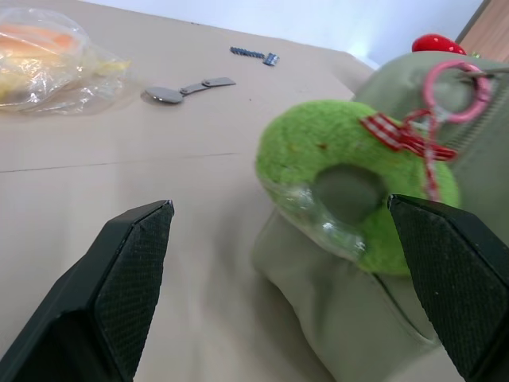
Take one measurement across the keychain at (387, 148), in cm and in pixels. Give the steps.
Physical size: about 6.2 cm
Edge pixels: (321, 100), (459, 201)
Size in pixels = sqrt((459 - 321)^2 + (201 - 100)^2) = 171 px
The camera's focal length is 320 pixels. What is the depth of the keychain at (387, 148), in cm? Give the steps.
Distance = focal length * physical size / size in pixels = 320 * 6.2 / 171 = 11.6 cm
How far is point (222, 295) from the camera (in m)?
0.185
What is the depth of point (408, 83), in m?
0.117
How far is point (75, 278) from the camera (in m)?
0.061
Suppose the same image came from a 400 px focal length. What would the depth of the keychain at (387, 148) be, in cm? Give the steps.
Distance = focal length * physical size / size in pixels = 400 * 6.2 / 171 = 14.5 cm
